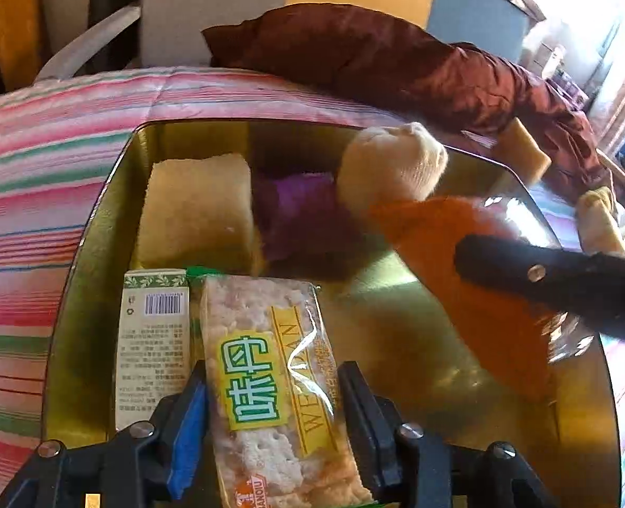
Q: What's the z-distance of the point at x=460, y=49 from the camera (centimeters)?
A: 26.3 cm.
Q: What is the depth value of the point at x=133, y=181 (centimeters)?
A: 15.3 cm.
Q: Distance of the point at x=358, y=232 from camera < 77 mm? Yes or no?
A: No.
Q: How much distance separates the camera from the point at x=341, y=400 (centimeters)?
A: 10.1 cm.
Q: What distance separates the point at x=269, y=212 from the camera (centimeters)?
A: 16.8 cm.
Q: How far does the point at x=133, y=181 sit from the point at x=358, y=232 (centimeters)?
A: 12.6 cm.
